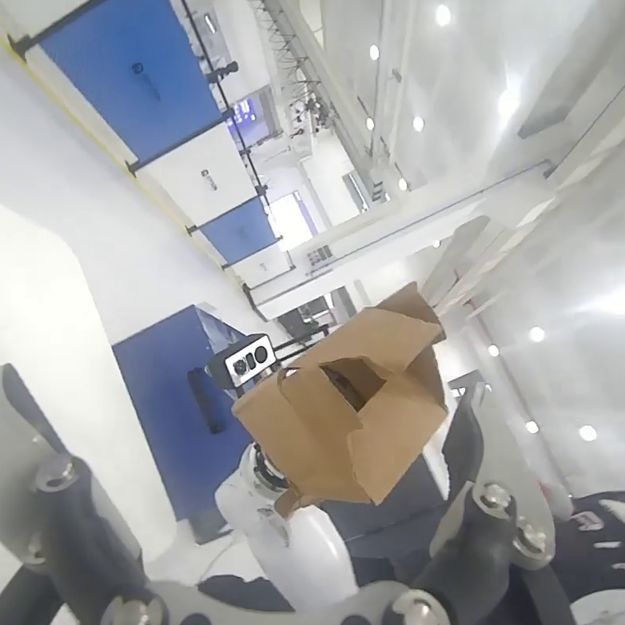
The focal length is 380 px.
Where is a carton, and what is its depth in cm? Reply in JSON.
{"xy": [343, 419], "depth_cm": 20.2}
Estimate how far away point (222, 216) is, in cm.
498.6
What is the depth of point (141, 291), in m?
2.832
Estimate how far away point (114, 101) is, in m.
3.088
